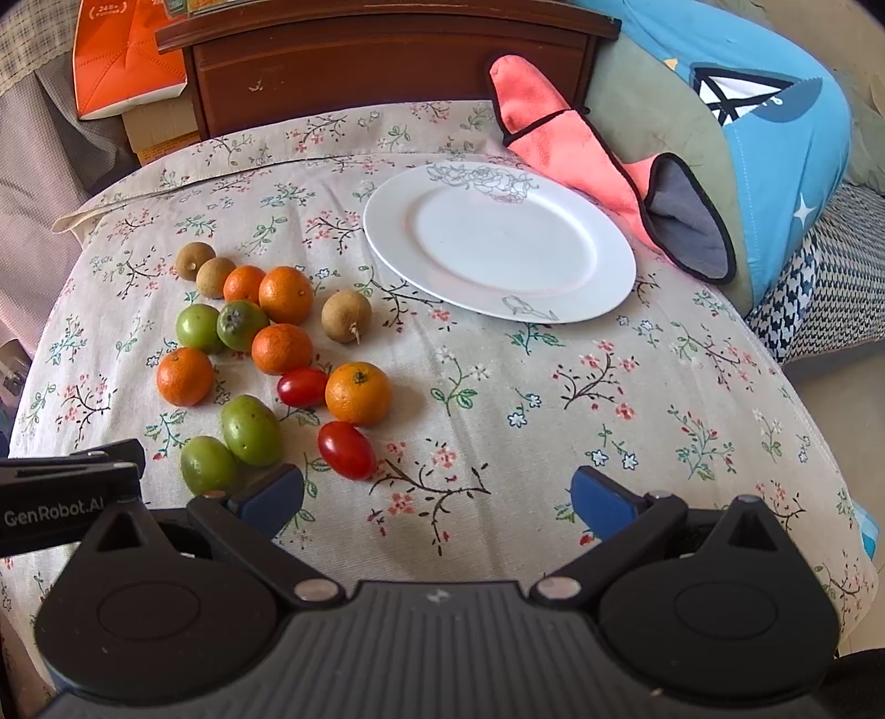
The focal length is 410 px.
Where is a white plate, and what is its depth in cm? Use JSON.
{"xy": [496, 240], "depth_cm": 29.2}
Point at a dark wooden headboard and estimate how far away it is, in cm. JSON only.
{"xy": [269, 61], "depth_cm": 29.9}
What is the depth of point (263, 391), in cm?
20.8
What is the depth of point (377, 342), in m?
0.231
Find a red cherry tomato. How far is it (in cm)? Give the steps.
Pixel: (345, 450)
Edges: (322, 426), (370, 475)
Apparent span = sqrt((370 - 322)^2 + (475 - 426)^2) = 69 px
Actual span ≈ 3.1 cm
Distance = focal length * actual span / apparent span = 410 * 3.1 / 69 = 18.4 cm
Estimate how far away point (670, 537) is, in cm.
7.1
